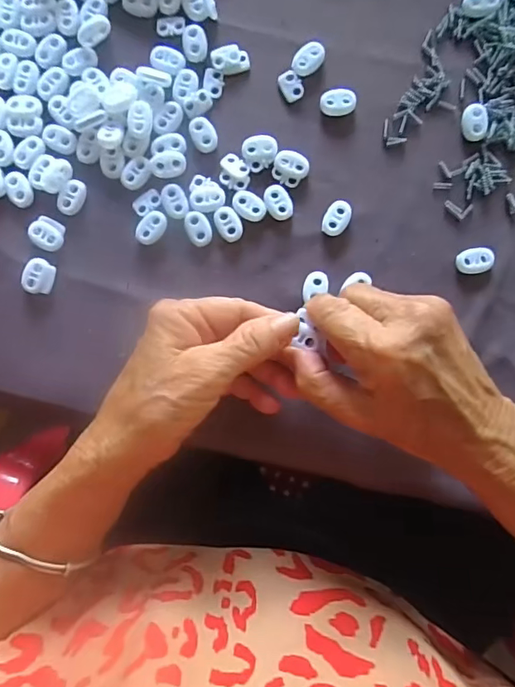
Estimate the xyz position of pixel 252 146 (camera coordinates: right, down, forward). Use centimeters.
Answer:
(-0.3, -12.5, 29.8)

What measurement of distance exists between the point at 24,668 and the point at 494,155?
393mm

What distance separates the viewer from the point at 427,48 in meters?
0.301

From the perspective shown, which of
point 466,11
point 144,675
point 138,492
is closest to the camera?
point 144,675

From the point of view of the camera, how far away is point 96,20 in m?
0.294

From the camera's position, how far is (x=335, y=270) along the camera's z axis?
300mm

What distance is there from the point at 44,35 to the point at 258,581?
366 millimetres

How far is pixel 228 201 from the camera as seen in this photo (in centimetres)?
29.9

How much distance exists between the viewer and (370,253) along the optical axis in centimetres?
30.0

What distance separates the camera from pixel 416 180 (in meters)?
0.302

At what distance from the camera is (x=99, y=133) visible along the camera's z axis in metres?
0.293

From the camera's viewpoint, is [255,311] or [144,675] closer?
[144,675]

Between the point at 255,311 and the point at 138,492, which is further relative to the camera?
the point at 138,492

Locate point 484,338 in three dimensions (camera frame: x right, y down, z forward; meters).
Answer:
(0.144, -0.003, 0.299)

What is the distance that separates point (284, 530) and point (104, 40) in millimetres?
450

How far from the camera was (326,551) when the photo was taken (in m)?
0.480

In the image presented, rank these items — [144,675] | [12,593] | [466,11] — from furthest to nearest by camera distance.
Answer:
[466,11]
[12,593]
[144,675]

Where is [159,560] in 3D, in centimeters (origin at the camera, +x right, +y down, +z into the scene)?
(-6.0, 13.3, 29.0)

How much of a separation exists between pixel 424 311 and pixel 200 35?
0.228 metres

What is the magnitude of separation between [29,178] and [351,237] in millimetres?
207

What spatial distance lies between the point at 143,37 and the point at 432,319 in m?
0.253

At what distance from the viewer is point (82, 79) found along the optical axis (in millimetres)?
297

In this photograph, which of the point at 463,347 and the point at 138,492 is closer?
the point at 463,347
